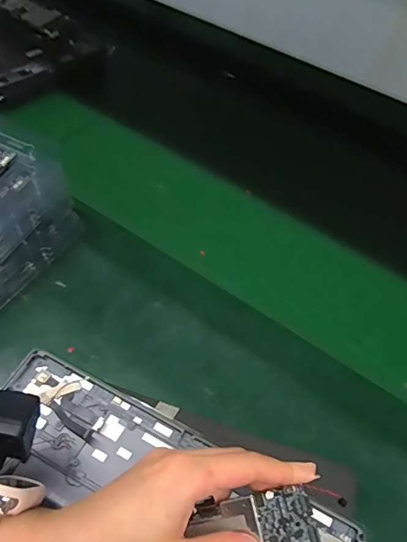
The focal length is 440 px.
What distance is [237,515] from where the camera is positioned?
0.226 metres

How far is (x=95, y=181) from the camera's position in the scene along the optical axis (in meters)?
0.445

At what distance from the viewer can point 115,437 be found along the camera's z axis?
282mm

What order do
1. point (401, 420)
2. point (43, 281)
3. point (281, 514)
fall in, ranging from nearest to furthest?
point (281, 514) < point (401, 420) < point (43, 281)

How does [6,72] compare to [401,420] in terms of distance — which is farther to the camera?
[6,72]

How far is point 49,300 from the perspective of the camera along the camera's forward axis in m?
0.375

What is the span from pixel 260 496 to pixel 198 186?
13.62 inches

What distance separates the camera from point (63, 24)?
642mm

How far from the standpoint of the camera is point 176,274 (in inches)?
15.39

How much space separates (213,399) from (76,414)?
105mm

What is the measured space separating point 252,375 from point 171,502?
169mm

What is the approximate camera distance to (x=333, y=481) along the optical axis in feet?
0.928

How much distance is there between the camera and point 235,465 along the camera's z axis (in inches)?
8.12

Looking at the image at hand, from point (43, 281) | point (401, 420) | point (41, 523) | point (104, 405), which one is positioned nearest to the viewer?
point (41, 523)

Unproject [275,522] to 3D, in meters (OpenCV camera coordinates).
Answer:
(0.040, 0.138, 0.222)

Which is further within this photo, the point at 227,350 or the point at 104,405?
the point at 227,350

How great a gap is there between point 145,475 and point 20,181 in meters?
0.278

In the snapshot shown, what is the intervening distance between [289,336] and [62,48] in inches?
19.60

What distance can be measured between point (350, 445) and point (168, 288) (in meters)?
0.196

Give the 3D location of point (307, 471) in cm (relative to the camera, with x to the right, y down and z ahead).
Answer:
(5.7, 11.0, 22.5)

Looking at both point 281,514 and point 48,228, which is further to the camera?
point 48,228

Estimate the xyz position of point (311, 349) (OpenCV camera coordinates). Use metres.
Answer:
(0.090, 0.067, 0.358)

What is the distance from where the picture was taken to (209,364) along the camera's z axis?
0.347 metres
